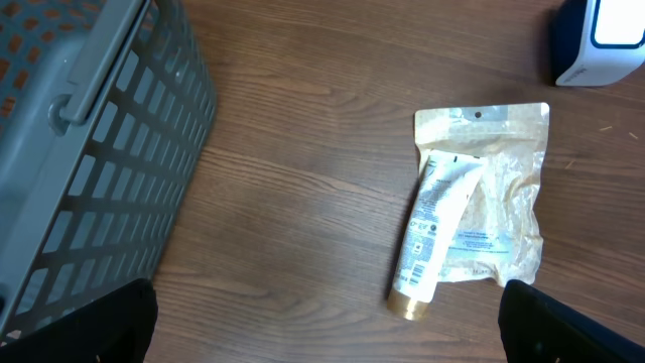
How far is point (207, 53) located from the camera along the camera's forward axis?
0.465 meters

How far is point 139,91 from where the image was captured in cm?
24.4

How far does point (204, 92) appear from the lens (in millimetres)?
371

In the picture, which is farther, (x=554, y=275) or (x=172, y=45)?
(x=554, y=275)

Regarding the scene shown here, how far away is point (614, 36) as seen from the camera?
1.337 ft

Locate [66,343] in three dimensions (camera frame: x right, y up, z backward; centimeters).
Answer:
(-5.0, -3.1, -6.2)

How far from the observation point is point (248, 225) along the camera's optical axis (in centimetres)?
43.4

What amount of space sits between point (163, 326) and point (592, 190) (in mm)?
604

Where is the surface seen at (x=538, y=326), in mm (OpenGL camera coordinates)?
(49, -33, -73)

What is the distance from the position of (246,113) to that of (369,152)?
17.9cm

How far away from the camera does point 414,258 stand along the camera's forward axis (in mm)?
389

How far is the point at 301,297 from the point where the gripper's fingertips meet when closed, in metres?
0.348

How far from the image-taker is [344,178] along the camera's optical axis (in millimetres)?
444

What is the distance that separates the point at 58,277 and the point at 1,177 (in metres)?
0.318

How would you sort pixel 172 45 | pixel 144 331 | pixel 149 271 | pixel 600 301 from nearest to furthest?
pixel 144 331 → pixel 172 45 → pixel 149 271 → pixel 600 301

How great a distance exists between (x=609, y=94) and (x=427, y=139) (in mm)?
280

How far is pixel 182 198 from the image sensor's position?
423 mm

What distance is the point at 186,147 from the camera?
37.7 centimetres

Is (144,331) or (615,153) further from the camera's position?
(615,153)

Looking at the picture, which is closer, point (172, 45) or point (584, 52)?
point (172, 45)

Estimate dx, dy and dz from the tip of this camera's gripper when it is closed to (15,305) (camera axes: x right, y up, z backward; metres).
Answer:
(-0.161, -0.030, -0.075)

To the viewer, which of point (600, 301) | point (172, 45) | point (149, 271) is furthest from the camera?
point (600, 301)

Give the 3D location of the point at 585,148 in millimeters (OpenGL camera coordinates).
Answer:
(369, 48, -458)

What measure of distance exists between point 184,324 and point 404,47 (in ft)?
1.581

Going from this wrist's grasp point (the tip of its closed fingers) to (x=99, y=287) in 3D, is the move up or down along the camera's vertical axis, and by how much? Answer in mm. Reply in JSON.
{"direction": "down", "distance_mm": 57}

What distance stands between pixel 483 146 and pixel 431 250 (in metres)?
0.168

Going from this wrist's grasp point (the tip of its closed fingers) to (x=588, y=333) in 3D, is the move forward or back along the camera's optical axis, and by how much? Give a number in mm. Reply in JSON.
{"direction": "back", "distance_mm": 32}
